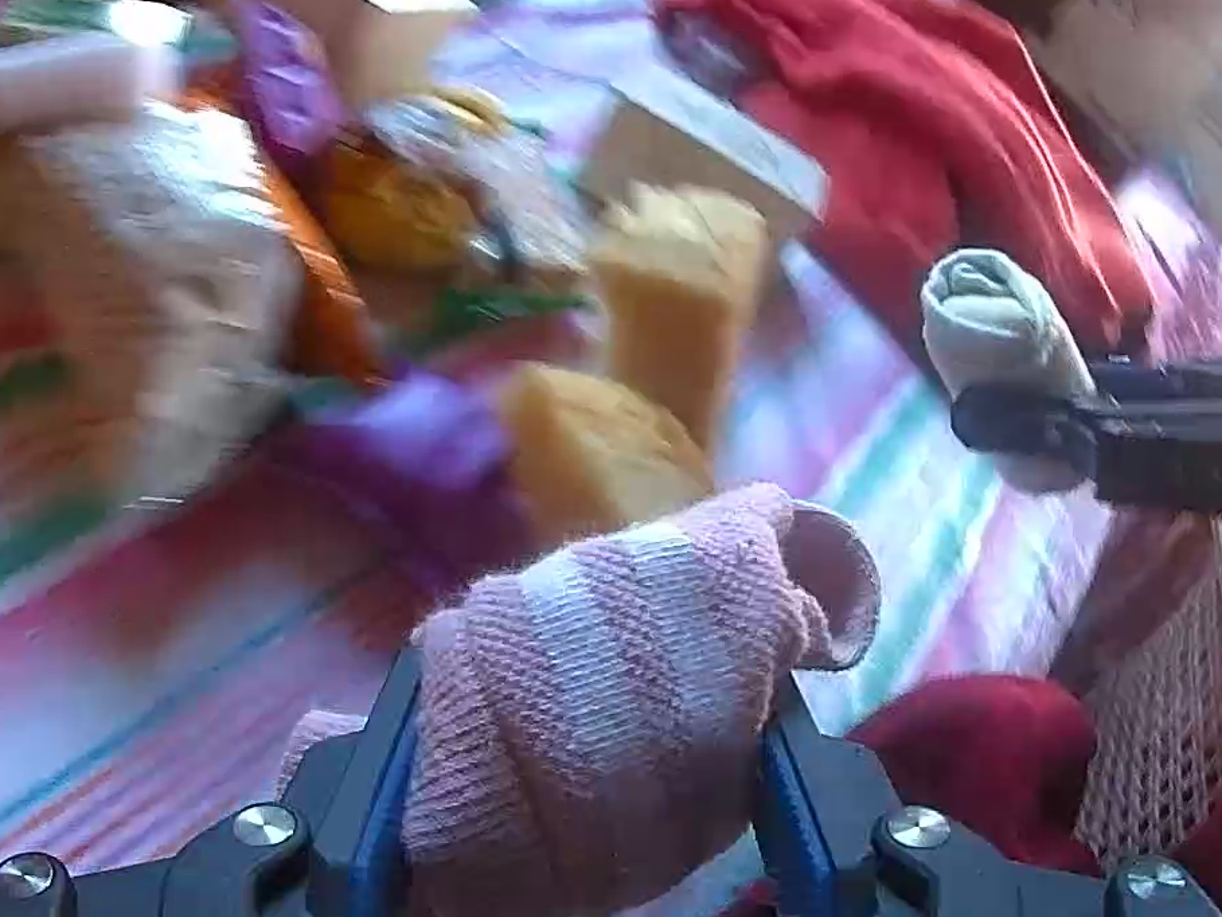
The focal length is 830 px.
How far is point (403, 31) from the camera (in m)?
0.25
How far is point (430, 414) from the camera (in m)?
0.21
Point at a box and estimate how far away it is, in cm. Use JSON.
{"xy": [378, 10], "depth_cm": 24.0}
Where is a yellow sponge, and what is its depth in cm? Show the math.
Pixel: (676, 258)
Edge pixels: (596, 287), (744, 330)
Size in pixels = √((744 - 596)² + (330 - 287)²) = 154 px
Actual size ≈ 4.4 cm
Depth = focal length × actual size / size in pixels = 830 × 4.4 / 154 = 23.7 cm
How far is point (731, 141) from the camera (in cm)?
33.2
